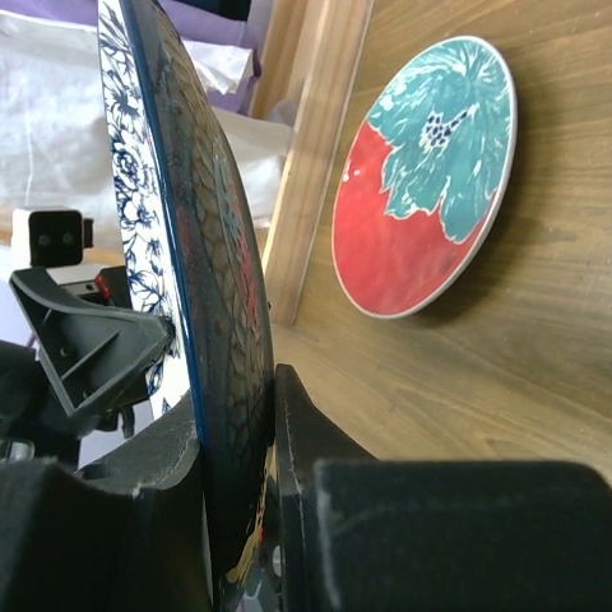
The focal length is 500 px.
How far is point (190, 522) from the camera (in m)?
0.076
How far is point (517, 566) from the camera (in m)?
0.030
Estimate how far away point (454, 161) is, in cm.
36.2
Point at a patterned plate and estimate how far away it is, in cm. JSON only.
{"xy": [427, 168], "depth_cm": 39.0}
